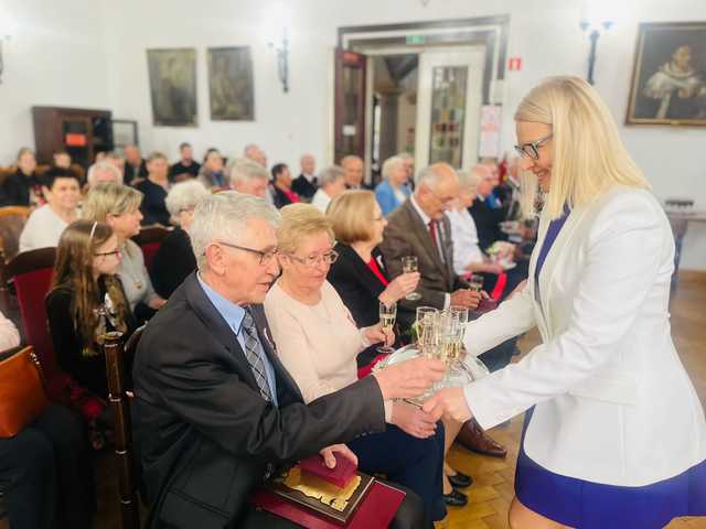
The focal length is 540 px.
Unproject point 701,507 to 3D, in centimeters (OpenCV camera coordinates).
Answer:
(95, 66, 148)

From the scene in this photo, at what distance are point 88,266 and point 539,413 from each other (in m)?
1.91

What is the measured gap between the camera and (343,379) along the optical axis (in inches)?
83.3

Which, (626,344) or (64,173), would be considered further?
(64,173)

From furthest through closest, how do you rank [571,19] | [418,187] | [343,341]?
[571,19] > [418,187] > [343,341]

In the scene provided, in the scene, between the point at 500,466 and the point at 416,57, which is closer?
the point at 500,466

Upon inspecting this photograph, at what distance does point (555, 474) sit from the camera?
1.45 meters

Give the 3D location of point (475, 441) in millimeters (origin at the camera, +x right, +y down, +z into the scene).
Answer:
(664, 956, 2930)

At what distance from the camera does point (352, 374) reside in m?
2.16

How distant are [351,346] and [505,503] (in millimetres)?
1130

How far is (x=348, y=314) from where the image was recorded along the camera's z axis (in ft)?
7.45

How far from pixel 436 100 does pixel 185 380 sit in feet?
26.6

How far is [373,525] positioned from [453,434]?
1062 mm

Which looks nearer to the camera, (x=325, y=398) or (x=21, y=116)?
(x=325, y=398)

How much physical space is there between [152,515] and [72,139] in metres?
9.25

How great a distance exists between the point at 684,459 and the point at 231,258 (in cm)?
132

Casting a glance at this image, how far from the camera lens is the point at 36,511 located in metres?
1.91

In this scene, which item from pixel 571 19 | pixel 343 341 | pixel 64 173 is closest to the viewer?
pixel 343 341

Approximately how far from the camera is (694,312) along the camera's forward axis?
5.75 metres

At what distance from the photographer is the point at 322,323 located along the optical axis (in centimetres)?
206

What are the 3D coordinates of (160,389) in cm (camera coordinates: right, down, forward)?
(-49, 32, 137)

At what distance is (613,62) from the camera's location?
7000 mm

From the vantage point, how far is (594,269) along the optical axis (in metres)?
1.29
